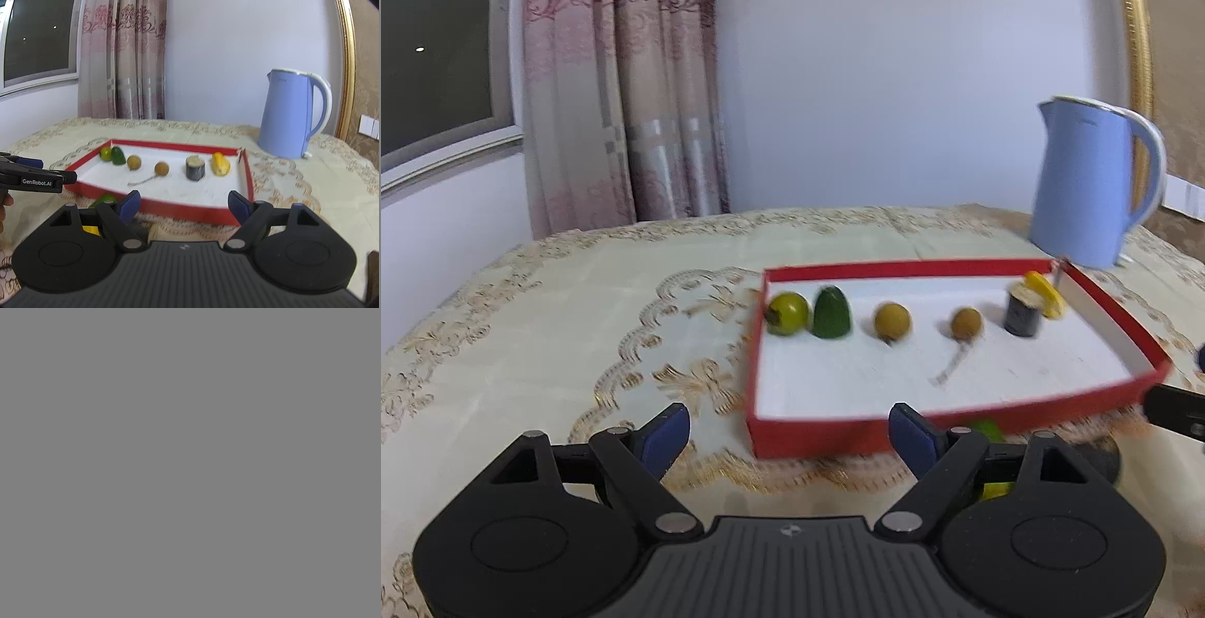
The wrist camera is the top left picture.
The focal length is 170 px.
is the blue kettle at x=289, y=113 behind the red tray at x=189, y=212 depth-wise yes
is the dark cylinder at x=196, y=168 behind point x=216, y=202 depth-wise yes
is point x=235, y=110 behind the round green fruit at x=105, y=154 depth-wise yes
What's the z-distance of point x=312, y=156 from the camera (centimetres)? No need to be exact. Close to 42 cm.
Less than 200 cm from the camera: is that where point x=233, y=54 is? yes
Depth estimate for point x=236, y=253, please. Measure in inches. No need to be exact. 2 in or so.
